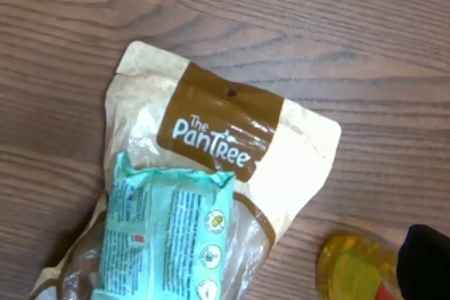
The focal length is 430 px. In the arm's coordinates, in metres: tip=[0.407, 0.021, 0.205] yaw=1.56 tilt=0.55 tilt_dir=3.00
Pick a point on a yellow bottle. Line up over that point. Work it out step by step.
Yellow bottle: at (356, 270)
Spot straight below the gripper: (161, 176)
Offset right in the picture ~ 0.120 m
Offset up in the picture ~ -0.058 m
Picture right, in the arm's axes = (cos(yaw), sin(yaw)) = (cos(1.56), sin(1.56)) = (0.011, 1.000)
Picture up, in the arm's axes = (-sin(yaw), cos(yaw)) = (-1.000, 0.011)
Move = offset right * picture right + offset up * picture up = 0.120 * (0.011, 1.000) + (-0.058) * (-1.000, 0.011) = (0.059, 0.119) m
New position = tip + move = (0.407, 0.021) + (0.059, 0.119) = (0.466, 0.140) m
Length of the move = sqrt(0.059**2 + 0.119**2) = 0.133 m
Lined up to begin with (within 0.02 m)? 0.133 >= 0.02, so no
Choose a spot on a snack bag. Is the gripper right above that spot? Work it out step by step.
Snack bag: at (202, 129)
Spot straight below the gripper: (161, 176)
Offset right in the picture ~ 0.026 m
Offset up in the picture ~ 0.027 m
Picture right, in the arm's axes = (cos(yaw), sin(yaw)) = (cos(1.56), sin(1.56)) = (0.011, 1.000)
Picture up, in the arm's axes = (-sin(yaw), cos(yaw)) = (-1.000, 0.011)
Move = offset right * picture right + offset up * picture up = 0.026 * (0.011, 1.000) + 0.027 * (-1.000, 0.011) = (-0.027, 0.026) m
New position = tip + move = (0.407, 0.021) + (-0.027, 0.026) = (0.380, 0.047) m
Length of the move = sqrt((-0.027)**2 + 0.026**2) = 0.037 m
Lined up (within 0.02 m)? 0.037 >= 0.02, so no
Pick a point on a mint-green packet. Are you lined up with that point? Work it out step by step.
Mint-green packet: at (158, 291)
Spot straight below the gripper: (161, 176)
Offset right in the picture ~ -0.001 m
Offset up in the picture ~ -0.065 m
Picture right, in the arm's axes = (cos(yaw), sin(yaw)) = (cos(1.56), sin(1.56)) = (0.011, 1.000)
Picture up, in the arm's axes = (-sin(yaw), cos(yaw)) = (-1.000, 0.011)
Move = offset right * picture right + offset up * picture up = -0.001 * (0.011, 1.000) + (-0.065) * (-1.000, 0.011) = (0.065, -0.002) m
New position = tip + move = (0.407, 0.021) + (0.065, -0.002) = (0.472, 0.019) m
Length of the move = sqrt(0.065**2 + (-0.002)**2) = 0.065 m
Lined up (within 0.02 m)? 0.065 >= 0.02, so no
